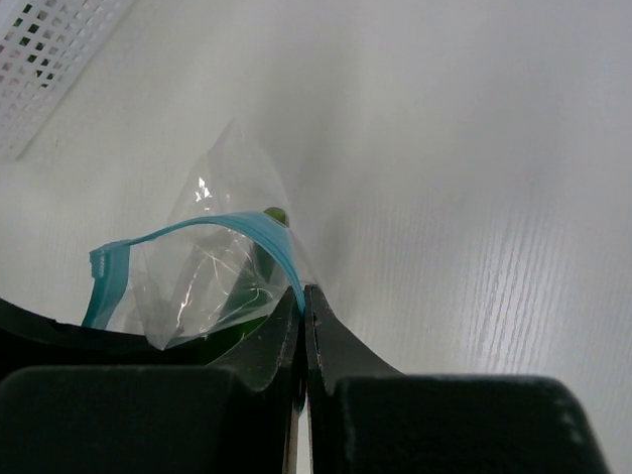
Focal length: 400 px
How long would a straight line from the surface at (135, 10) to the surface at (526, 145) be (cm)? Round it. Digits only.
31
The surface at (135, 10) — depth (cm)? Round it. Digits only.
31
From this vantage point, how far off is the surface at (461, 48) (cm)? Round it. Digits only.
26
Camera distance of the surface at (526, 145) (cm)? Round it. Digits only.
26
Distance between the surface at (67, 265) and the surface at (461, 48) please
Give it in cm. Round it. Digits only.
36
